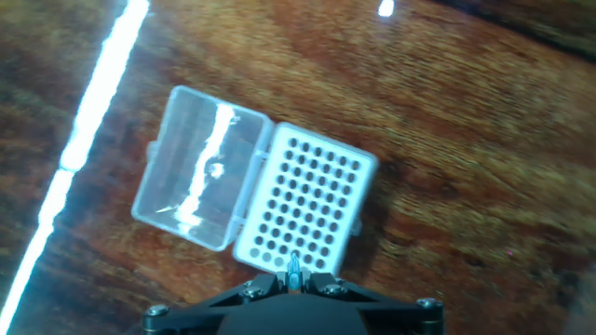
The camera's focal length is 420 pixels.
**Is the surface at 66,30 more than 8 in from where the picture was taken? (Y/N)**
Y

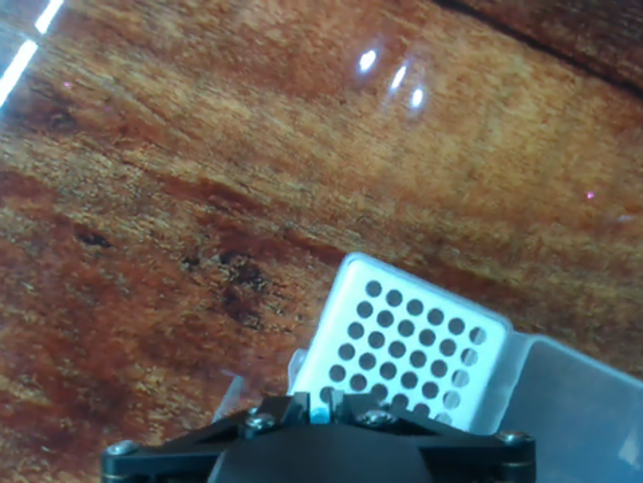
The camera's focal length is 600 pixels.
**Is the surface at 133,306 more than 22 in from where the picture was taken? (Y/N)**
N

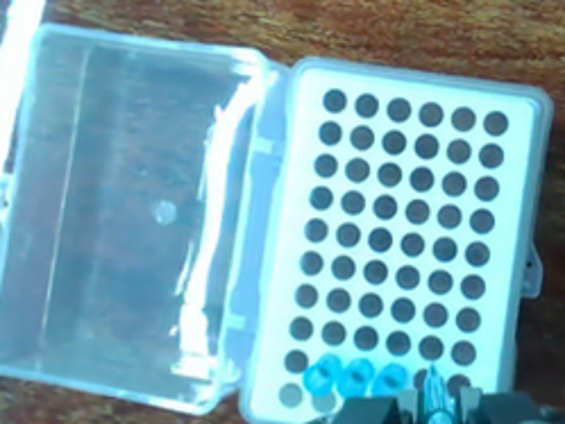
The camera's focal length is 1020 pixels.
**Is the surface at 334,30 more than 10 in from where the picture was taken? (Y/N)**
Y

